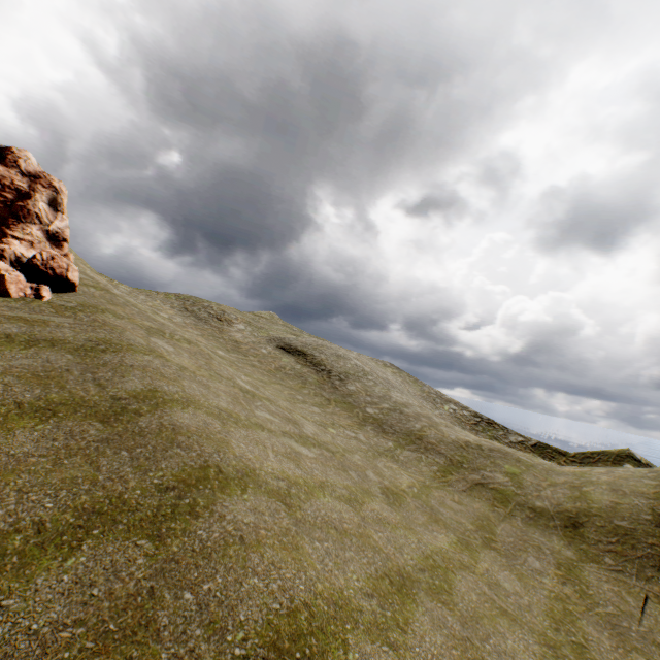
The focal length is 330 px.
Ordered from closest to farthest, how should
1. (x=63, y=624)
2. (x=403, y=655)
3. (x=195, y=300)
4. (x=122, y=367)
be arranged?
1. (x=63, y=624)
2. (x=403, y=655)
3. (x=122, y=367)
4. (x=195, y=300)

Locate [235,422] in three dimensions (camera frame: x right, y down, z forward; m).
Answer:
(-2.95, 2.89, 10.32)

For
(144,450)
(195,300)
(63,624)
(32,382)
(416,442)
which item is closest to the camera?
(63,624)

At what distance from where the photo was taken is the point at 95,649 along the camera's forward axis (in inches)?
154

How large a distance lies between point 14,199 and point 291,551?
18.1 m

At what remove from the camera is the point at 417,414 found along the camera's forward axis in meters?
26.7

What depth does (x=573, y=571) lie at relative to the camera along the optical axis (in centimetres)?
1236

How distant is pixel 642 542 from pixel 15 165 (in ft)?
105

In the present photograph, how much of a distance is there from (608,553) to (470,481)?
5989mm

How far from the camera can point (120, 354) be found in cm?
1001

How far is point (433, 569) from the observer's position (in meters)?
9.29

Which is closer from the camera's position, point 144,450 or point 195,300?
point 144,450

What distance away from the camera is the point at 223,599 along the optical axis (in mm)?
4867

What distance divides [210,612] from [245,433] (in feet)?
17.9

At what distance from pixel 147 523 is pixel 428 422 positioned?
73.6 ft

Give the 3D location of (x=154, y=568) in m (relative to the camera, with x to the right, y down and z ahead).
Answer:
(-2.62, 3.56, 4.92)

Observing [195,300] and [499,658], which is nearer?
[499,658]

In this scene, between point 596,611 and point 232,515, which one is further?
point 596,611

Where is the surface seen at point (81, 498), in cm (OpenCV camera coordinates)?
(-417, 283, 554)

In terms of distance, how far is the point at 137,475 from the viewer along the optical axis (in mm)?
6285

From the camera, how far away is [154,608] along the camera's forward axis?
4.47 meters

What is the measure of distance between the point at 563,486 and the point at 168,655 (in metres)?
20.8

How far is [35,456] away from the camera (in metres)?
5.95
